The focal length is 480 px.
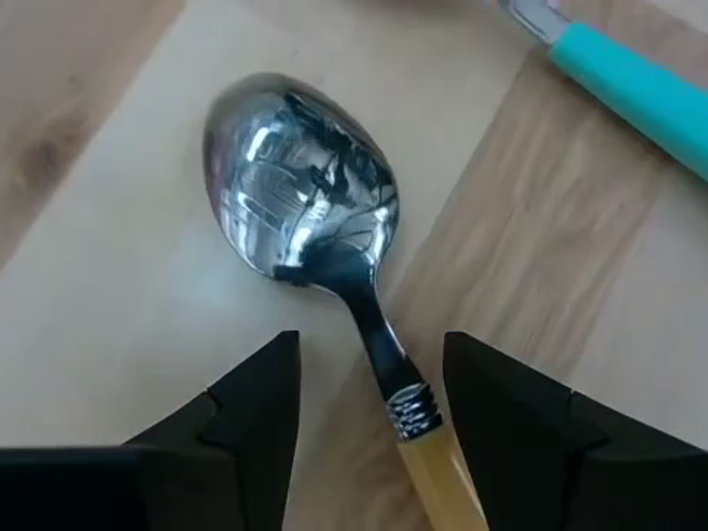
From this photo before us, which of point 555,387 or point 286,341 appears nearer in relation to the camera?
point 555,387

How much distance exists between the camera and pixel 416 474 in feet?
0.34

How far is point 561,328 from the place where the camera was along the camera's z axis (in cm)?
11.4

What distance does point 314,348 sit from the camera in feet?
0.36

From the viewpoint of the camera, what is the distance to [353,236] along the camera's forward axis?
0.343ft

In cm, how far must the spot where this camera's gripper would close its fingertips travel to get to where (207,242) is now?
4.7

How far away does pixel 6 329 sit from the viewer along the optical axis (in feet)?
0.35

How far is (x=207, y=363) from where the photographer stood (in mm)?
109

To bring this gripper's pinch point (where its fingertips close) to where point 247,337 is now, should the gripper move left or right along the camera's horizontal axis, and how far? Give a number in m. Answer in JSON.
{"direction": "left", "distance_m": 0.029}

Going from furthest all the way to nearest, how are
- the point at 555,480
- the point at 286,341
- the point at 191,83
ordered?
1. the point at 191,83
2. the point at 286,341
3. the point at 555,480

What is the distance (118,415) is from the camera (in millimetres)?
106

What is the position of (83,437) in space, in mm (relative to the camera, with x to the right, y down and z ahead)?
(-62, 39, 105)

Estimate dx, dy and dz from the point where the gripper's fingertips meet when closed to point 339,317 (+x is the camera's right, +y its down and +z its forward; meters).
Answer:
(-0.008, -0.008, 0.002)

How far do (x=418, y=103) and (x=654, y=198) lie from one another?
0.06 meters

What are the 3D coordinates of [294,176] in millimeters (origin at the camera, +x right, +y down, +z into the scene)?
(-13, -19, 104)

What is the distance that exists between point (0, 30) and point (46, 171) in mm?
42

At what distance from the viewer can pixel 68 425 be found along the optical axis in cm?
10.5

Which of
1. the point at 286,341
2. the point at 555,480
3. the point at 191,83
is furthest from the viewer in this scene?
the point at 191,83

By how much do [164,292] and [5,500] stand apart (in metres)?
0.08

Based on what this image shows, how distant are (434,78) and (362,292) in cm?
5.9

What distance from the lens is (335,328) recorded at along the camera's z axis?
11.2cm

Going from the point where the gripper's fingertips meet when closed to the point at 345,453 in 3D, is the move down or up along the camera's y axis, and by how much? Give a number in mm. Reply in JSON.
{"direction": "down", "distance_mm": 22}

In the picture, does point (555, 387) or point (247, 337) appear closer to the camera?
point (555, 387)

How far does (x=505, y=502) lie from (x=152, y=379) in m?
0.08

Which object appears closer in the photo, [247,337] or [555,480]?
[555,480]

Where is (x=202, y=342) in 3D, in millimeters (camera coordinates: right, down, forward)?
(-35, 18, 110)

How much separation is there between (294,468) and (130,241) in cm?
6.6
